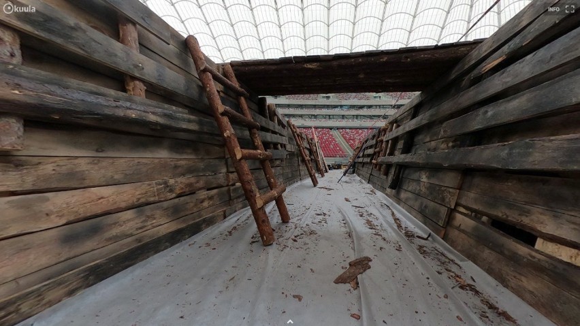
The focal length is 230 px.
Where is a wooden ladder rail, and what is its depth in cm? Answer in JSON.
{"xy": [234, 143], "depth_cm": 245.2}
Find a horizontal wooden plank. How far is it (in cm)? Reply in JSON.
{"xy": [435, 176], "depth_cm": 284.6}
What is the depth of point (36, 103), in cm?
140.4
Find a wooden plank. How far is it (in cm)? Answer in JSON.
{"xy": [431, 191], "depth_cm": 287.7}
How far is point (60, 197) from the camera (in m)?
1.56
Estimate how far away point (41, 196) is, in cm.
149.4
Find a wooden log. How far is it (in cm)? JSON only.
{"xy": [231, 143], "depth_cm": 244.7}
